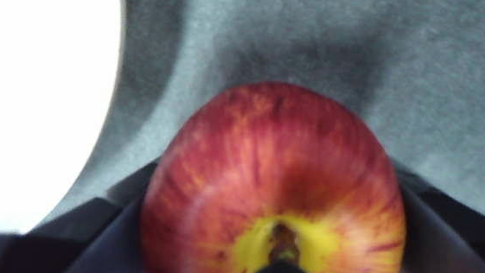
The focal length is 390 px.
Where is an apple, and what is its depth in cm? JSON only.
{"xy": [273, 174], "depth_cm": 8.5}
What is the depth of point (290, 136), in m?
0.09
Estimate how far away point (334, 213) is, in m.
0.09
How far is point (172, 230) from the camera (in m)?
0.09
